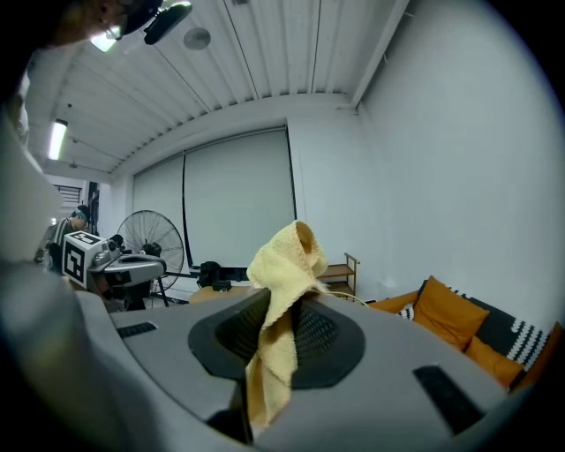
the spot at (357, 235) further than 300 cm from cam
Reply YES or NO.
NO
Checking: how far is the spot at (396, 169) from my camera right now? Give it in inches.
About 44.0 in.
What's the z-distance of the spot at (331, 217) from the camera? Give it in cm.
Depth: 153.6 cm.
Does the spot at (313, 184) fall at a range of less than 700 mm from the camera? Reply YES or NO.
NO
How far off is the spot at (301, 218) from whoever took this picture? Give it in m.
Somewhere near 1.565 m.
